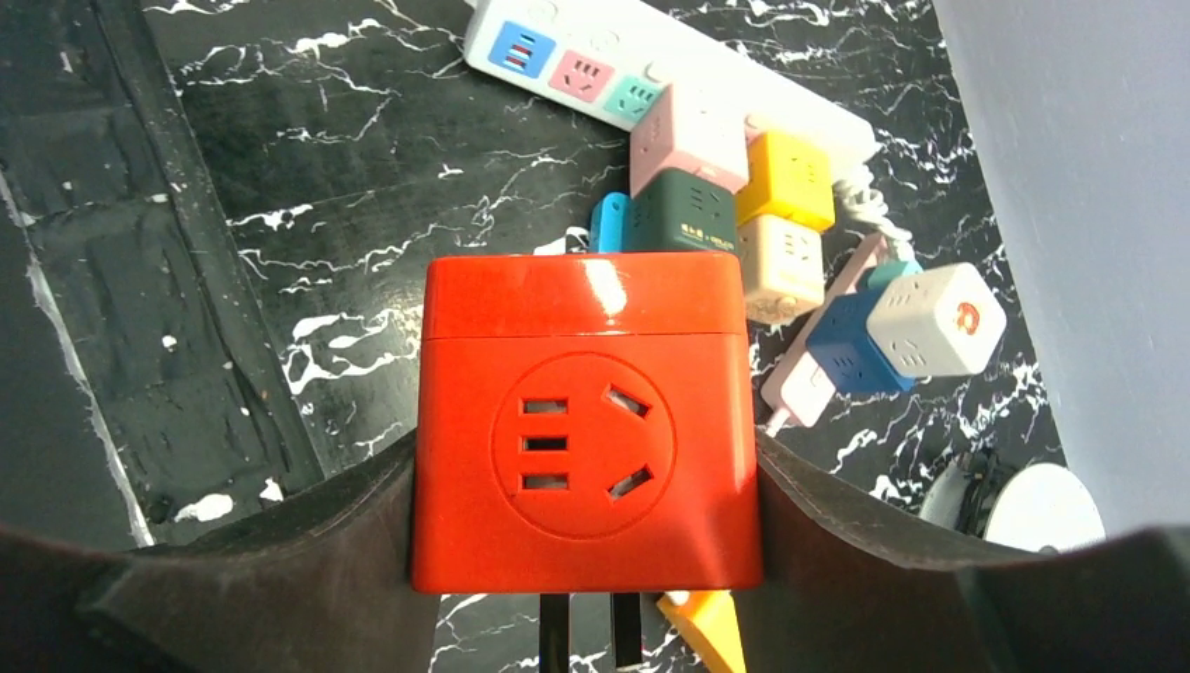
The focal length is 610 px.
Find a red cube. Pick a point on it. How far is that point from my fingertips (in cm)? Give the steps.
Where the fingertips would meet: at (588, 420), depth: about 14.9 cm
Red cube: at (583, 338), depth: about 10.8 cm
Forward = object depth - fingertip depth = 10.8 - 14.9 = -4.1 cm
Right of the fingertips: about 0.0 cm
Down from the fingertips: about -2.0 cm
Straight-line distance = sqrt(forward^2 + right^2 + down^2) = sqrt((-4.1)^2 + 0.0^2 + (-2.0)^2) = 4.6 cm
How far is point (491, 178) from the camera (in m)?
0.404
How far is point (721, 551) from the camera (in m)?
0.101
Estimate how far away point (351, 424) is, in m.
0.353
